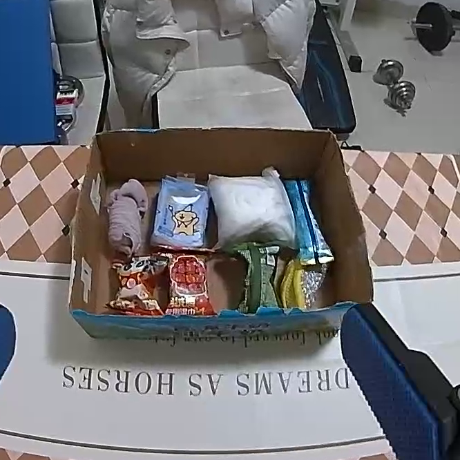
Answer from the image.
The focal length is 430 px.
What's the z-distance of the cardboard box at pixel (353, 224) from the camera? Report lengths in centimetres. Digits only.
47.1
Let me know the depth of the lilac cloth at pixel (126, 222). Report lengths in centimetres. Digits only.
53.1
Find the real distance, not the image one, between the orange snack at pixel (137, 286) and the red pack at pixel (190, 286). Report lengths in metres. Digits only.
0.064
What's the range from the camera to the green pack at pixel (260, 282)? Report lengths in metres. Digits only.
0.473
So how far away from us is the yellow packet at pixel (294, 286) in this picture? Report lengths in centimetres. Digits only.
47.8
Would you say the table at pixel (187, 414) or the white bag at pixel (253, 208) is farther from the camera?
white bag
